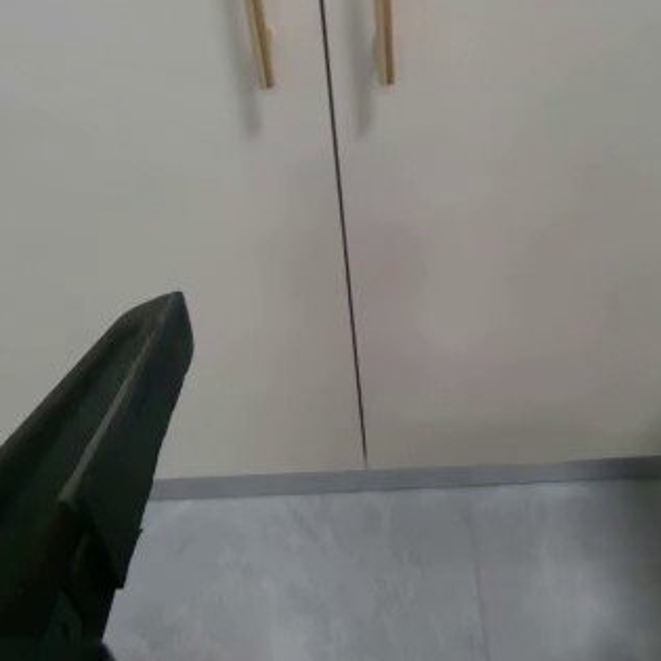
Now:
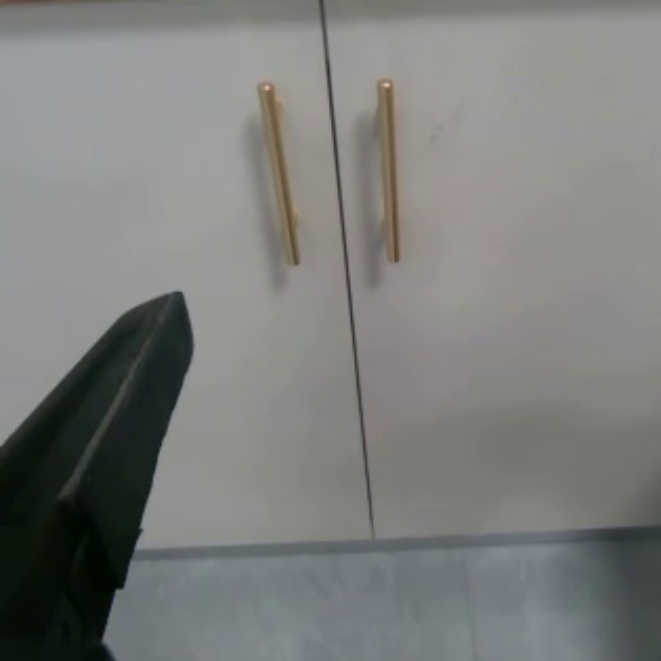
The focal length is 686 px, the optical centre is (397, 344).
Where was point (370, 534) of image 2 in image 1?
[363, 466]
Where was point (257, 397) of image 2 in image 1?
[229, 281]
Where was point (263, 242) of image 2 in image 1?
[231, 65]
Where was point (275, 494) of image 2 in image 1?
[255, 410]
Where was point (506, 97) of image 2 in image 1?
out of view
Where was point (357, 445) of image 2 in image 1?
[347, 348]
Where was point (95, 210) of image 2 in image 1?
[27, 15]
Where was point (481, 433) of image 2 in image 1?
[488, 334]
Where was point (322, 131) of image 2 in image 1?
out of view
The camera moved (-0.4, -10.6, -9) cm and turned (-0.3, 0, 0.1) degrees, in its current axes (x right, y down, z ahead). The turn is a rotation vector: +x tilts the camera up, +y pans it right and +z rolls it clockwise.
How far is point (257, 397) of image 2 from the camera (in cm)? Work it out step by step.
In image 1: (229, 281)
Lens distortion: small
With the camera's turn undone = (229, 281) rotated by (0.3, 0, -0.1) degrees = (229, 278)
Disparity in y = 278 - 397 = -119 px
Pixels from centre = 278 - 344 = -66 px
Depth = (focal length · move down - pixels from centre · move ahead) / disparity = (686 · (-10.6) - (-66) · (-9)) / (-119) = (-7271.6 - 594) / (-119) = -7865.6 / (-119) = 66.1 cm
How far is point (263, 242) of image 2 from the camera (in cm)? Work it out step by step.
In image 1: (231, 65)
Lens distortion: small
With the camera's turn undone = (231, 65) rotated by (0.3, 0, -0.1) degrees = (230, 61)
Disparity in y = 61 - 242 = -181 px
Pixels from centre = 61 - 344 = -283 px
Depth = (focal length · move down - pixels from centre · move ahead) / disparity = (686 · (-10.6) - (-283) · (-9)) / (-181) = (-7271.6 - 2547) / (-181) = -9818.6 / (-181) = 54.2 cm
